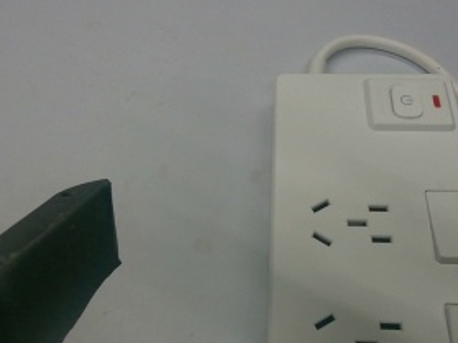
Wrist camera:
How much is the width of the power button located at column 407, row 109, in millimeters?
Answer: About 12 millimeters, judging by the image.
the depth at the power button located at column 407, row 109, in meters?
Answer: Somewhere near 0.163 meters.
